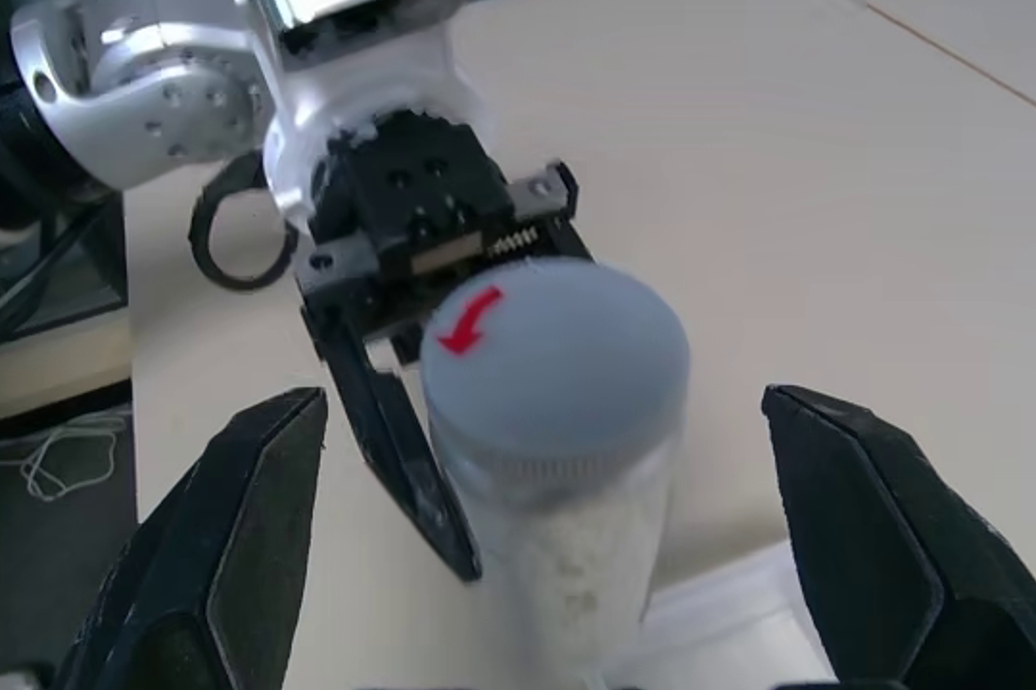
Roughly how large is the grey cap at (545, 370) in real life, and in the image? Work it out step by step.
True size ≈ 5.2 cm
Opposite edges: (423, 370), (687, 370)
Apparent size = 687 - 423 = 264 px
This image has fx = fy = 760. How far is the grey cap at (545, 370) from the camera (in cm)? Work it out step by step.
Distance from the camera = focal length × true size / apparent size = 760 × 5.2 / 264 = 15.0 cm
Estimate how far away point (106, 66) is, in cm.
25.0
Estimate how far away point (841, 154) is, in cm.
48.3
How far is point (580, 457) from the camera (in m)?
0.139
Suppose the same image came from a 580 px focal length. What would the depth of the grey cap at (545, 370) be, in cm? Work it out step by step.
Distance from the camera = focal length × true size / apparent size = 580 × 5.2 / 264 = 11.4 cm
